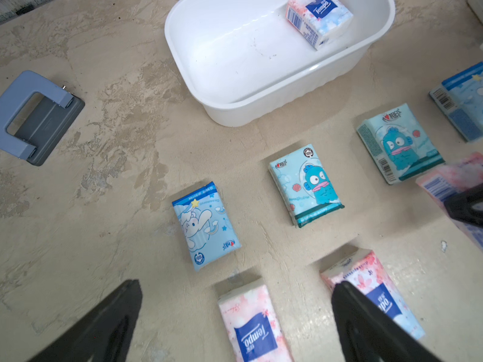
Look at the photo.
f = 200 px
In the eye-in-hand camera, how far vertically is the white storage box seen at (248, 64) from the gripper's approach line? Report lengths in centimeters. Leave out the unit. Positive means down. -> -8.9
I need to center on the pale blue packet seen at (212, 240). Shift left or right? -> left
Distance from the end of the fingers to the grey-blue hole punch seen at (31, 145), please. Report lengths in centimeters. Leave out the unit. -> 32.3
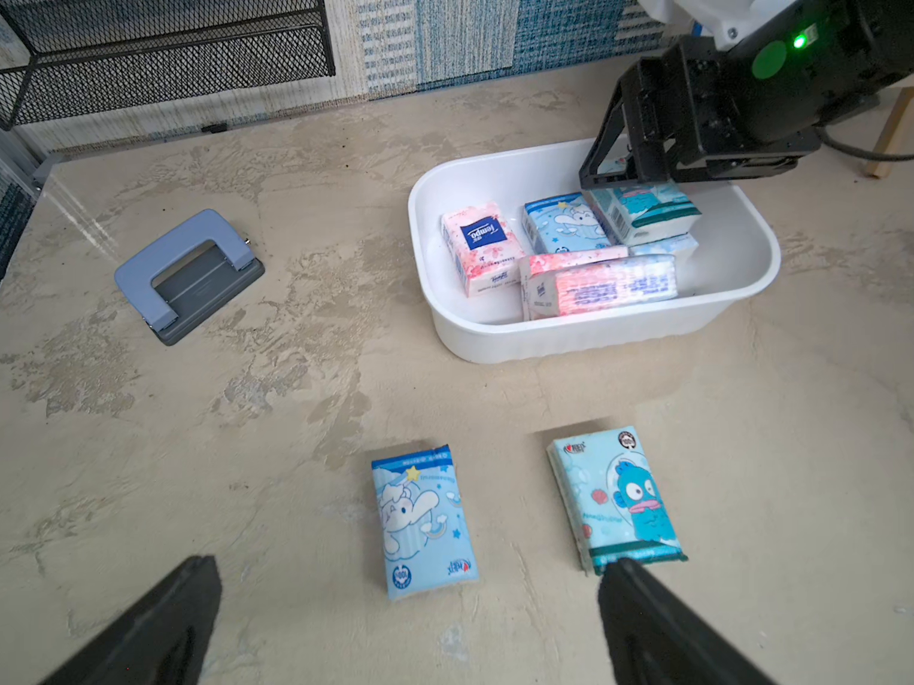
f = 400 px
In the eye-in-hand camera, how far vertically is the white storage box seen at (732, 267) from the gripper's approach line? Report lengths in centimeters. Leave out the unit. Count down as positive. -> -0.5
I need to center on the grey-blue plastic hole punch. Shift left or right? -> left
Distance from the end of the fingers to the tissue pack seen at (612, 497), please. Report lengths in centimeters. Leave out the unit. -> 18.0
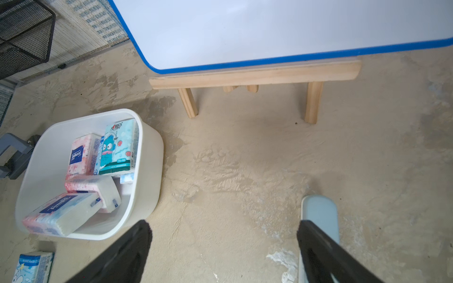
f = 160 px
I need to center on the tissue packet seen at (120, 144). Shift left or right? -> left
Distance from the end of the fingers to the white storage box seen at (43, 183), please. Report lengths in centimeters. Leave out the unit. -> 36.7
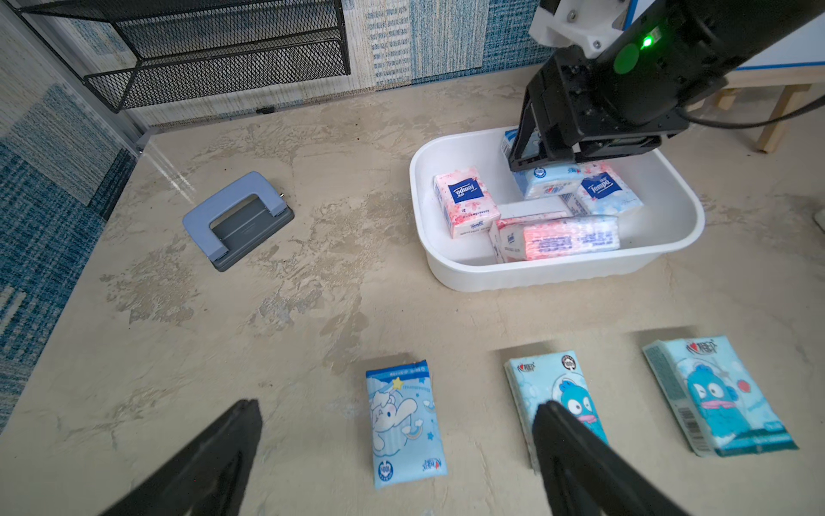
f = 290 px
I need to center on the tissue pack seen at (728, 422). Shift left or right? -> right
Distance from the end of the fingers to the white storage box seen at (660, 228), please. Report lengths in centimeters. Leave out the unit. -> 31.4
